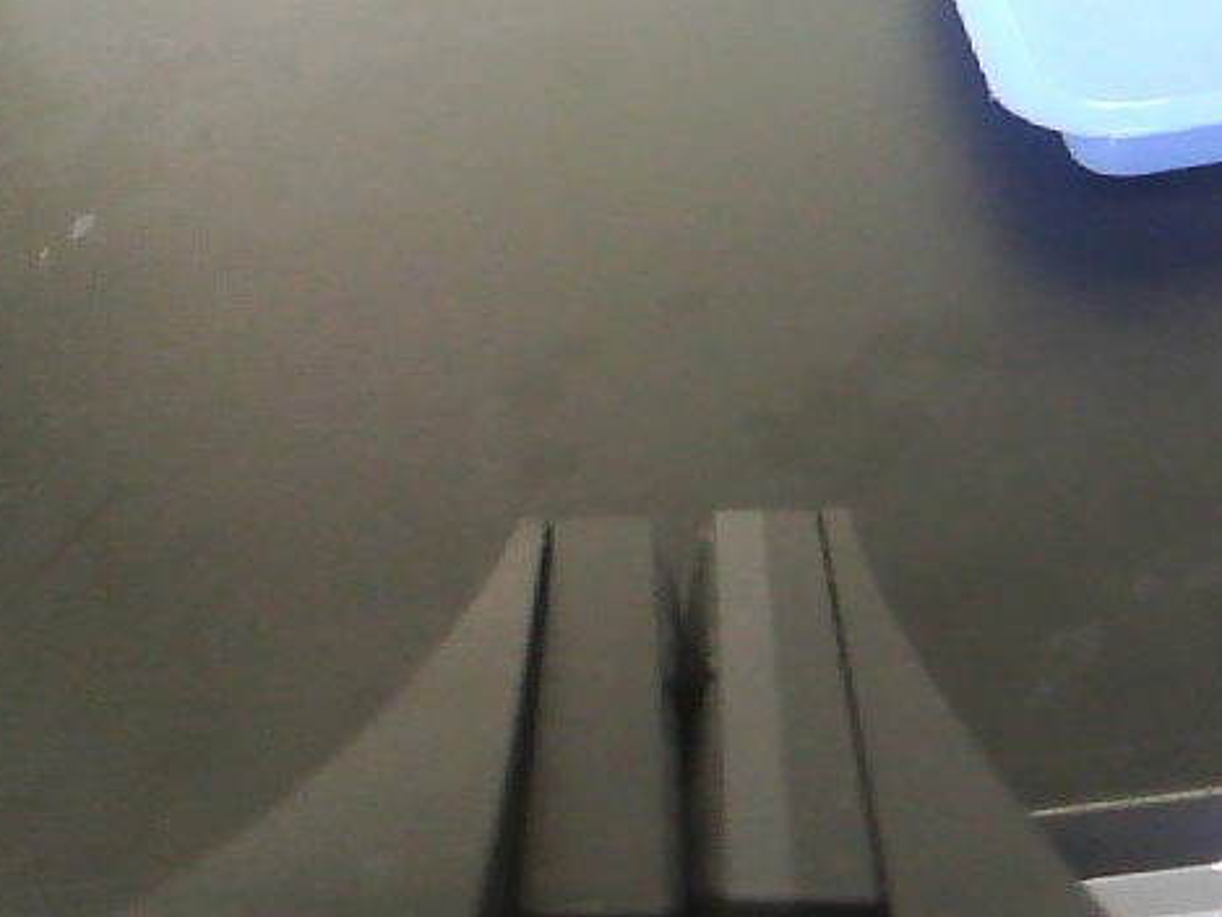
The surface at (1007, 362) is 0.0 centimetres above the table.
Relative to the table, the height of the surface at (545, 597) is 14.3 centimetres.
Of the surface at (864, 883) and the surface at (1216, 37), the surface at (864, 883) is higher.
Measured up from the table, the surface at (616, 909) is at 15.1 centimetres.
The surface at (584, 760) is 14.7 centimetres above the table.
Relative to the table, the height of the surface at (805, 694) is 14.5 centimetres.
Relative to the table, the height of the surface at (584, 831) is 14.9 centimetres.
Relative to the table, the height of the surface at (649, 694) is 14.4 centimetres.
